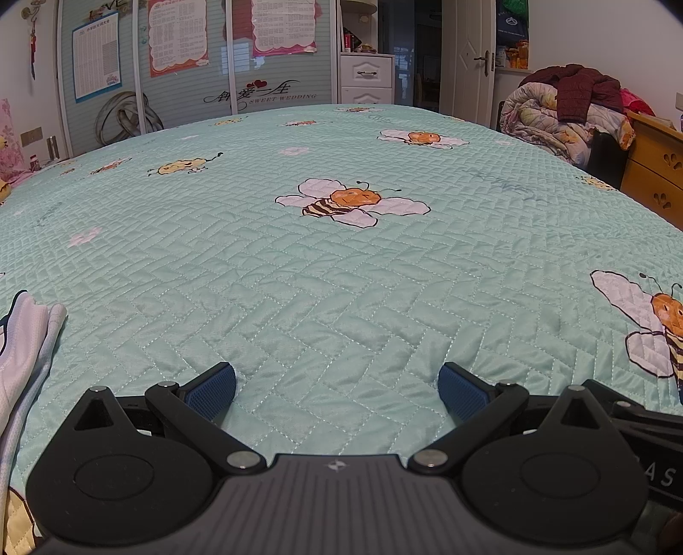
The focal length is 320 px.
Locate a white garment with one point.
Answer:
[19, 342]

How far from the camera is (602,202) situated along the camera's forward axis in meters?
0.338

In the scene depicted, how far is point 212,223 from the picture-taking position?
0.885ft

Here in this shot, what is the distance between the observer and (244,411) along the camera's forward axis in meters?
0.121

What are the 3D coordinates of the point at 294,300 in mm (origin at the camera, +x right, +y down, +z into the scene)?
(-24, 6, 179)

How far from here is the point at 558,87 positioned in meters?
0.860

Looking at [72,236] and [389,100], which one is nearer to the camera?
[72,236]

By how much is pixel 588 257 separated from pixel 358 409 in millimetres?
246

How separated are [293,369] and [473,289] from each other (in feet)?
0.391

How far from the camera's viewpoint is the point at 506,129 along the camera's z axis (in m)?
1.177

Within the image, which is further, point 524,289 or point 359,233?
point 359,233

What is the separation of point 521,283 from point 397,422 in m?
0.136

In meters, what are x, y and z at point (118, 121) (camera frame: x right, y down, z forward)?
(-1.511, -1.164, 1.591)

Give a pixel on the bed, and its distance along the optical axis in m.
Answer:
(342, 299), 0.179 m

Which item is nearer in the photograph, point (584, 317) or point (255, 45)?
point (584, 317)

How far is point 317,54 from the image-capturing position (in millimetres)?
1653

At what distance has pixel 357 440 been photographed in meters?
0.110

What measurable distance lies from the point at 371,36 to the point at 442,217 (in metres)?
2.572

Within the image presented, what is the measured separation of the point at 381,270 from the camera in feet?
0.661
